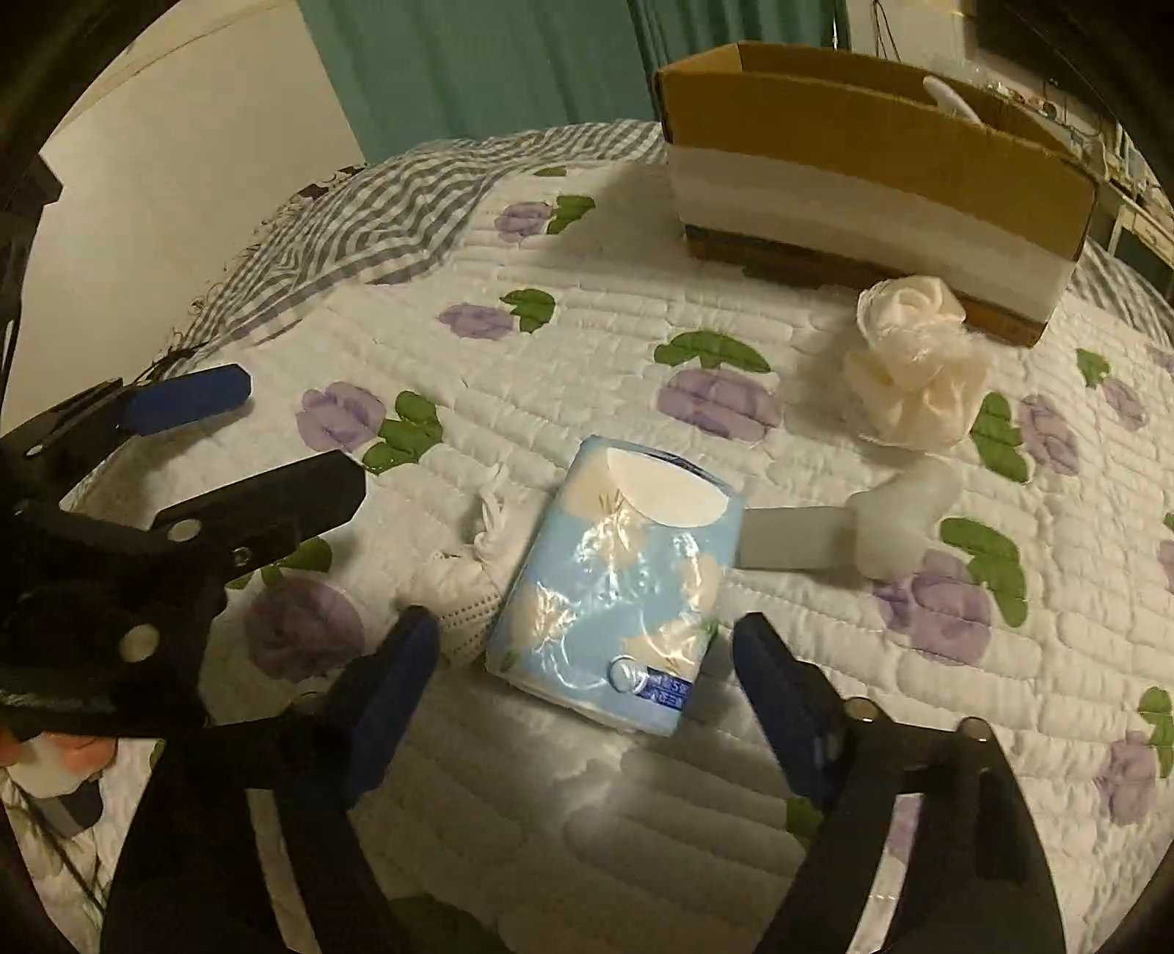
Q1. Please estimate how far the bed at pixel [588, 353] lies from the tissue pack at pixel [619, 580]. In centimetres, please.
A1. 13 cm

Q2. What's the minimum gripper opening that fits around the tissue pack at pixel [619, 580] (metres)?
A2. 0.05 m

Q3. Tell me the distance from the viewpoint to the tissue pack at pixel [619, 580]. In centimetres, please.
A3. 11 cm

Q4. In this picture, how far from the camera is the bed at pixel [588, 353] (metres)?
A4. 0.20 m

